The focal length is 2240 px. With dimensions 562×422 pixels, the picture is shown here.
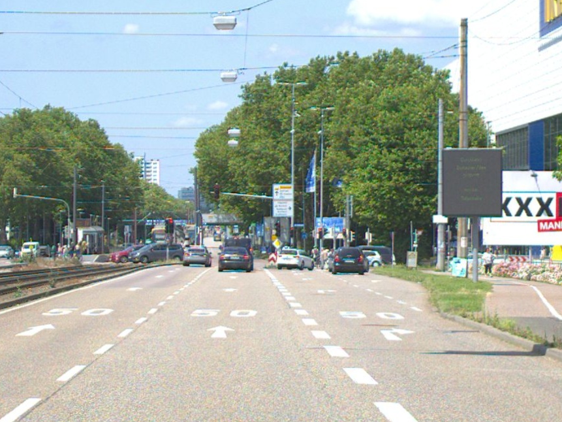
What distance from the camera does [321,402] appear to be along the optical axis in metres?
21.7

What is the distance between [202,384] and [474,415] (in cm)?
476

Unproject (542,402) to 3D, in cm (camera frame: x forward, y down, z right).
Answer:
(2217, 189, 260)

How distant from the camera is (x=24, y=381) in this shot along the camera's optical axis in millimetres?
24100

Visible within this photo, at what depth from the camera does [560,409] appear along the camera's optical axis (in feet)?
69.7

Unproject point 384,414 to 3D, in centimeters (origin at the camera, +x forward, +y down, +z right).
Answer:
(2010, 182, 93)

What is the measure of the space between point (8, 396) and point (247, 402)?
7.69 ft

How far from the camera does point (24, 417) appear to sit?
62.2 feet

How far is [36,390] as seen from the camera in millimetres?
22807

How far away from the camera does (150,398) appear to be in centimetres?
2204

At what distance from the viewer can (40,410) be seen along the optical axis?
19872 mm

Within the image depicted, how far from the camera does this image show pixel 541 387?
24.7 m

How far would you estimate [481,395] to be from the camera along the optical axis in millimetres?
23097

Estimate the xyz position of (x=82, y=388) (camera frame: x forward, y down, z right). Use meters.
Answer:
(23.02, 1.82, -2.05)
